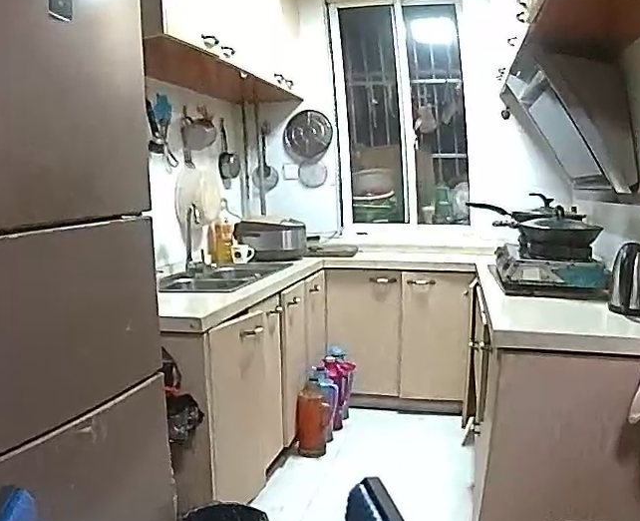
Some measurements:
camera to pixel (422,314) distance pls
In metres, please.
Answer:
3.02
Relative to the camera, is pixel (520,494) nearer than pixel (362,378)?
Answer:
Yep.
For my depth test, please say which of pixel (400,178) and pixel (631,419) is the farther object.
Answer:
pixel (400,178)
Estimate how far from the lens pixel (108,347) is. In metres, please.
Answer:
1.10
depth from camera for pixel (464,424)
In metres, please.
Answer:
2.92
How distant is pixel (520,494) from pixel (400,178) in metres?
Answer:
2.30
